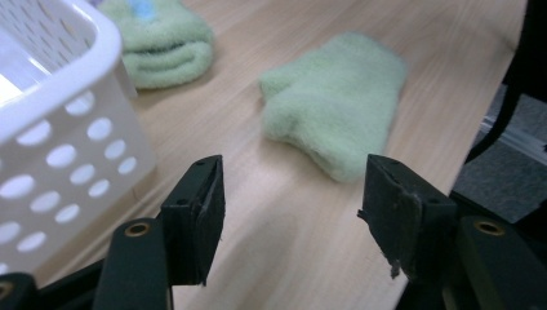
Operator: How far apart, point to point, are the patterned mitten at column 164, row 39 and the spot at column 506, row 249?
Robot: About 7.3 inches
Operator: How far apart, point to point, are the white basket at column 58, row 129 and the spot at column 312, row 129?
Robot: About 4.1 inches
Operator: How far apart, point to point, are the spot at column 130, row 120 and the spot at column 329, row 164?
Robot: About 3.7 inches
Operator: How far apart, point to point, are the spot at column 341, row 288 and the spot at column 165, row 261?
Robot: About 3.9 inches
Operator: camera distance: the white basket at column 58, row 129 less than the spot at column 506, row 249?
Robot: No
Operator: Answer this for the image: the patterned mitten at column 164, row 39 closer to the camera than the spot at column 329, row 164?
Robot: No
